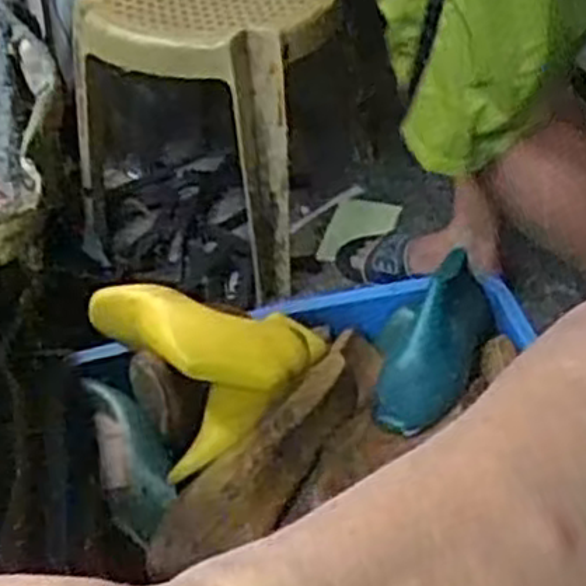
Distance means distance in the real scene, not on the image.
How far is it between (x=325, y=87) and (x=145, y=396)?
25.68 inches

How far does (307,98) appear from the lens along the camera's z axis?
1.409m

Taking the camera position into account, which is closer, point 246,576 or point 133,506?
point 246,576

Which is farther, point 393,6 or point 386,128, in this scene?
point 386,128

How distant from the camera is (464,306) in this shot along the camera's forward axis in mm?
942

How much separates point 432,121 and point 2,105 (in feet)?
1.868

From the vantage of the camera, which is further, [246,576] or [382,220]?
[382,220]

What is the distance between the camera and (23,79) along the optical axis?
59.2 cm

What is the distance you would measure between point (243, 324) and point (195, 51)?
0.471 metres

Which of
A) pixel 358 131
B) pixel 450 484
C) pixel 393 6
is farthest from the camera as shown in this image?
pixel 358 131

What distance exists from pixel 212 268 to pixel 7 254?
3.406 ft

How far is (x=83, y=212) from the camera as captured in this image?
1641mm

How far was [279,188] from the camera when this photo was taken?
1.415 meters

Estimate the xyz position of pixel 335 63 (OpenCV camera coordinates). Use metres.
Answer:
(0.065, -0.348, 1.405)

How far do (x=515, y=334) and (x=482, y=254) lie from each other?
38.5 centimetres

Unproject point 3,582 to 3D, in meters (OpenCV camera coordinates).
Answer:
(-0.057, 0.057, 0.196)

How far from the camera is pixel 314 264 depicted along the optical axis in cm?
160.7

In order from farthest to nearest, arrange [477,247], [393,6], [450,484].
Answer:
[477,247] → [393,6] → [450,484]

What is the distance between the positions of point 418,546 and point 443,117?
807mm

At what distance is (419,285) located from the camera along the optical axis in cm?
110.8

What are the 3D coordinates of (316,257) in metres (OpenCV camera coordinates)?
(0.040, -0.062, 1.615)

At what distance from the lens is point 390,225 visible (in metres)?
1.630

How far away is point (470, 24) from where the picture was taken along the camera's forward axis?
0.920 m
